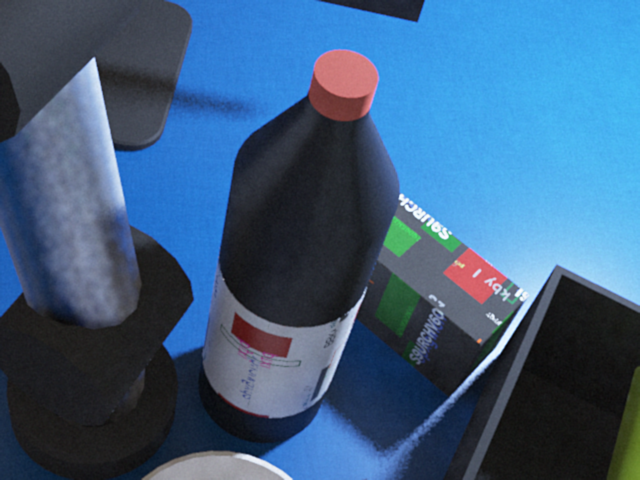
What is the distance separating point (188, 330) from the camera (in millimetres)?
743

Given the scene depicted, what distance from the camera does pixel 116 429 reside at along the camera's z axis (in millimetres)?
654

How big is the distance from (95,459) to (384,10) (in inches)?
15.20

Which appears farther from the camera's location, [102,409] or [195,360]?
[195,360]

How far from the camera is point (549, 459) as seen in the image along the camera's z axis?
2.394 feet

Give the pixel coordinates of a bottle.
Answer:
(296,254)

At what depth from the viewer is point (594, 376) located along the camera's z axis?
73.7cm

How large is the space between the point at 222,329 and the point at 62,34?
9.87 inches

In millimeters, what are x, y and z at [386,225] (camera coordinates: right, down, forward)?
(34, -7, 531)

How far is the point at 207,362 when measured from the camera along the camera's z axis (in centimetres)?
66.9

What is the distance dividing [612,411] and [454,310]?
156 mm

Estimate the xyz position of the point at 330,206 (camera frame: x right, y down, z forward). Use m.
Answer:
(0.005, -0.016, 0.506)

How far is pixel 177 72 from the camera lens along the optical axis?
871mm

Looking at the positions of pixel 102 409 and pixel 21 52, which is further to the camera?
pixel 102 409

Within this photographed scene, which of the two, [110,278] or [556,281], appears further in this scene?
[556,281]

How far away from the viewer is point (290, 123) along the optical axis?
0.502 m

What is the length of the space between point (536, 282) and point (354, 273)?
0.313 m

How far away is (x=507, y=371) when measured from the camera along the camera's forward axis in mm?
641
